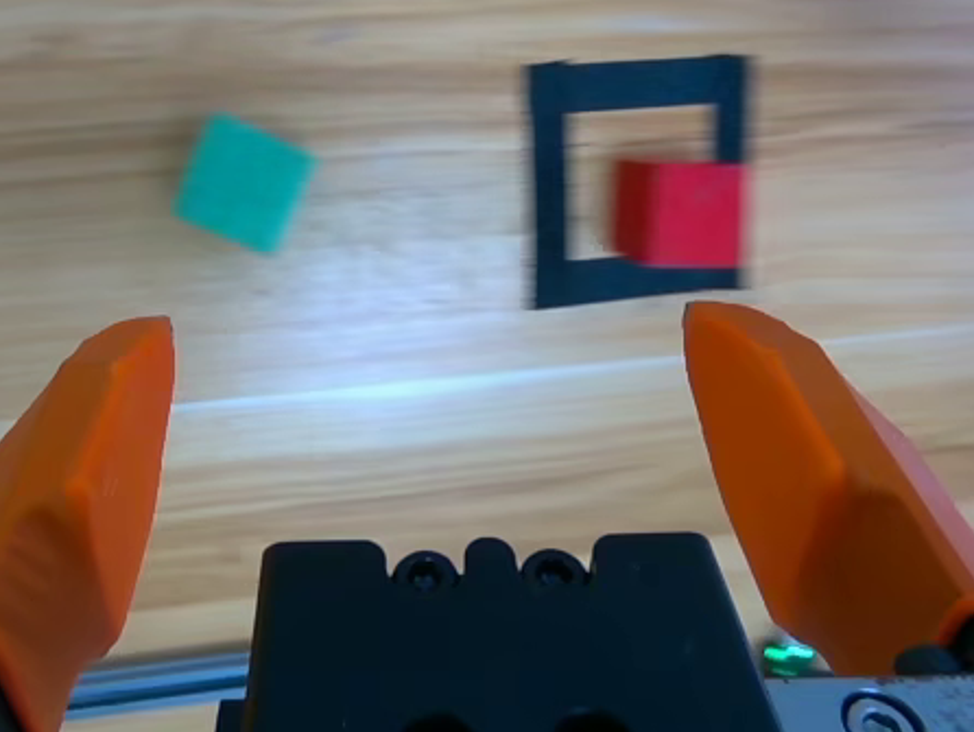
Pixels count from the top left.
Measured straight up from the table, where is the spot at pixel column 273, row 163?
40 millimeters
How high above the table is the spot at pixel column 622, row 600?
288 millimeters
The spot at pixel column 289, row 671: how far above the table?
289 millimeters
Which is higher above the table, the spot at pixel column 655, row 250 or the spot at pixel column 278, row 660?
The spot at pixel column 278, row 660
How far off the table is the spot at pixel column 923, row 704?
298 millimeters
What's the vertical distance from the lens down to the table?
350 millimeters
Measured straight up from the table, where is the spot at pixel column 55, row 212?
0 millimeters
